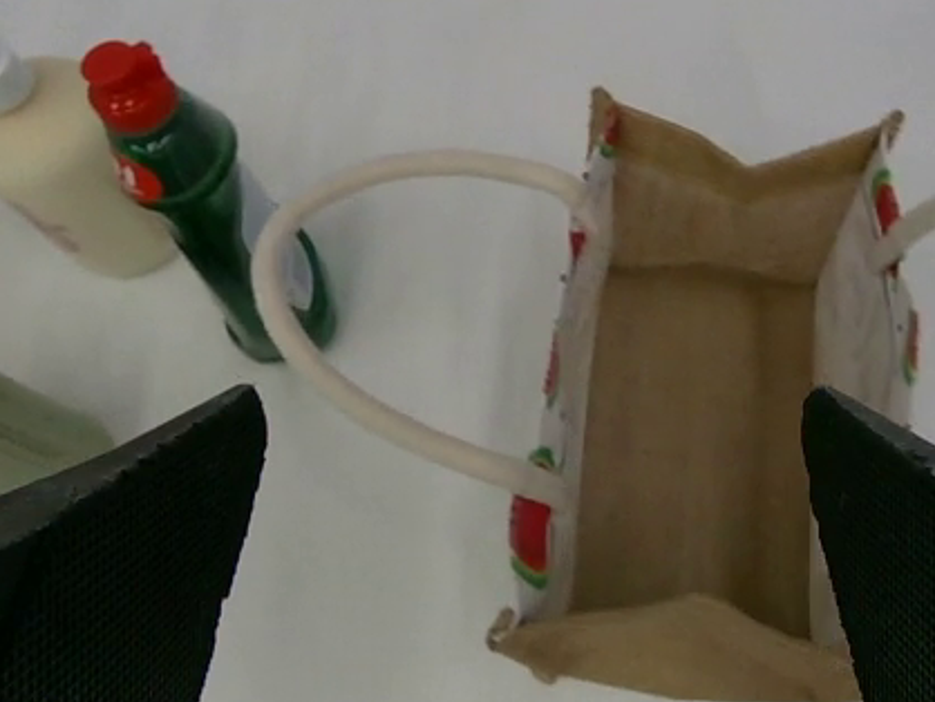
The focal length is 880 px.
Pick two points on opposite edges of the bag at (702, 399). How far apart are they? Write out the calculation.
Real span ≈ 24.0 cm
Edge pixels: (680, 695), (721, 149)
Span in pixels = √((721 − 680)² + (695 − 149)²) = 548 px
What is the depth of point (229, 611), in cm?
42.7
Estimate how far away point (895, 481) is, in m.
0.11
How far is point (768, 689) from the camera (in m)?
0.37
